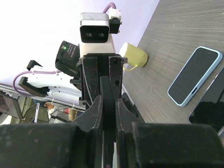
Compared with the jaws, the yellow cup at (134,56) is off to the right.
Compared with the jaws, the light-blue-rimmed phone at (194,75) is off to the right.
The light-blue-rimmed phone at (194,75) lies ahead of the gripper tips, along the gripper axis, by 15 centimetres.
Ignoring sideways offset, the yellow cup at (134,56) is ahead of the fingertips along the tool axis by 37 centimetres.
